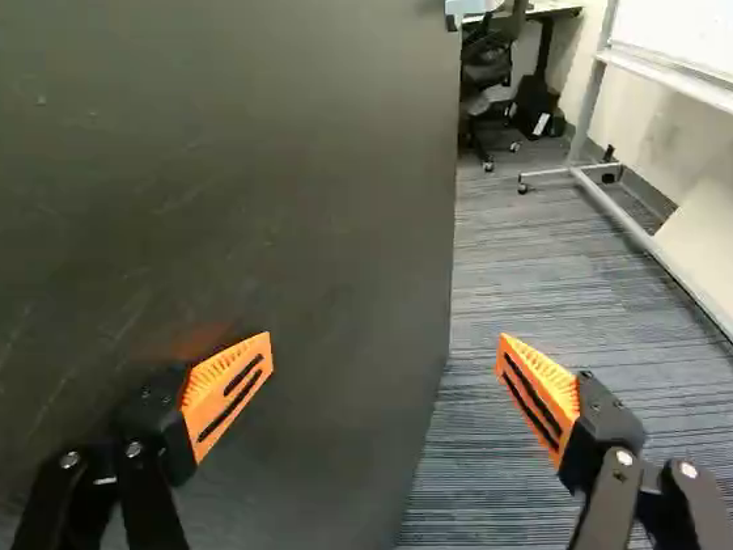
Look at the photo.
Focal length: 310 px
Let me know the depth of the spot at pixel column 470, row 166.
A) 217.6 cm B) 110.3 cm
A) 217.6 cm
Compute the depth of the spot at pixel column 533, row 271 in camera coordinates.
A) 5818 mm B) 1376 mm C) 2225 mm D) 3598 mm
B) 1376 mm
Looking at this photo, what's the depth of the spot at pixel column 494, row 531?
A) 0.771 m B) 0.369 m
A) 0.771 m
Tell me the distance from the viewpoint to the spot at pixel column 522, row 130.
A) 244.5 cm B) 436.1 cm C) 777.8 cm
A) 244.5 cm
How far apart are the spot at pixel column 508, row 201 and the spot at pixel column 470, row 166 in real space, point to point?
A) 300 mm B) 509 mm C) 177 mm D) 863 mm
B) 509 mm
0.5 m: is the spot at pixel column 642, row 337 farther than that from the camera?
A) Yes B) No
A) Yes
